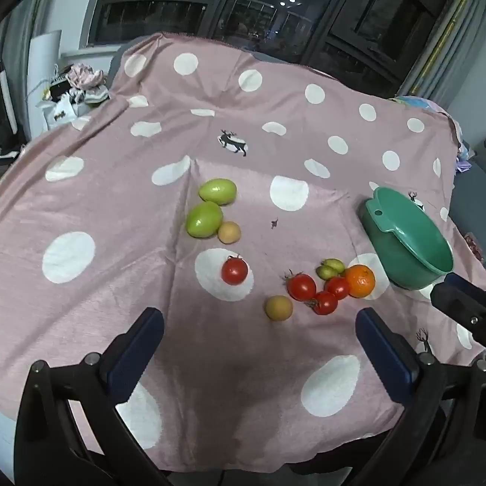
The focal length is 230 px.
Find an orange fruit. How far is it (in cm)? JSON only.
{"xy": [360, 277], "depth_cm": 26.7}
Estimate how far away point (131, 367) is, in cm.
6.7
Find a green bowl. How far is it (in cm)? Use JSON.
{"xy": [414, 254], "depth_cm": 26.9}
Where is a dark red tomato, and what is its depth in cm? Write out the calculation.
Position in the image: (233, 272)
Opposite edges: (227, 283), (241, 258)
Apparent span = sqrt((241 - 227)**2 + (283 - 258)**2) = 29 px
Physical span ~ 3.0 cm
Distance = focal length * physical span / apparent span = 230 * 3.0 / 29 = 23.8 cm
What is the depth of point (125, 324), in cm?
15.7
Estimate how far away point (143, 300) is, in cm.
17.0
